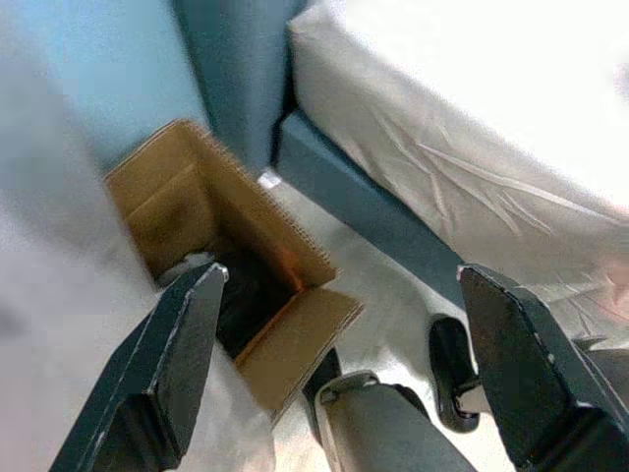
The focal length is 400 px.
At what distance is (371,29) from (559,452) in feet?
1.436

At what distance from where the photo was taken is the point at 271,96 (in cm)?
56.9

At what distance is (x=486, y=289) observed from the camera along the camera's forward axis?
97mm

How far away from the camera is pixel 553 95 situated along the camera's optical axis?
0.382m

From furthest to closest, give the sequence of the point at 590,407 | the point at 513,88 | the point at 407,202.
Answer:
the point at 407,202, the point at 513,88, the point at 590,407

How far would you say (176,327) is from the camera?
3.04 inches

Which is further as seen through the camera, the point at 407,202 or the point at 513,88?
the point at 407,202

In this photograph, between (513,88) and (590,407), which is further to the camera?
(513,88)

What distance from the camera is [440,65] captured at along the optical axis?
1.318ft

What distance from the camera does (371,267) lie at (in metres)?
0.717

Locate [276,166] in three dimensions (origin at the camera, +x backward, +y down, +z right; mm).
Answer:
(-749, -129, -75)

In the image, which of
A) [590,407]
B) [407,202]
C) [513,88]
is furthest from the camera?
[407,202]

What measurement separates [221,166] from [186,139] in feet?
0.180

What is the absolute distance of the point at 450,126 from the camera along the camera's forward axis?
399 mm

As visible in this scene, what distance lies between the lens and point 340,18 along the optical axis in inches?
17.10

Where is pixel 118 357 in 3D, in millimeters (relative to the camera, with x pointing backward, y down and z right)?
(-73, 22, -36)

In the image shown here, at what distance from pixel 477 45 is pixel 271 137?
0.374 m

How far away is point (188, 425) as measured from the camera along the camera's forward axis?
82 mm

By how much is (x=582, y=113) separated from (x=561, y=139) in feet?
0.122

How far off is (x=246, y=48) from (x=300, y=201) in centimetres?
32.6

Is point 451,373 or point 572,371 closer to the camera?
point 572,371

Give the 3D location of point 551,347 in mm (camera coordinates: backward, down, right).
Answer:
(-73, 21, 44)

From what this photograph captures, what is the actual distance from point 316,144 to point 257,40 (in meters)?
0.201
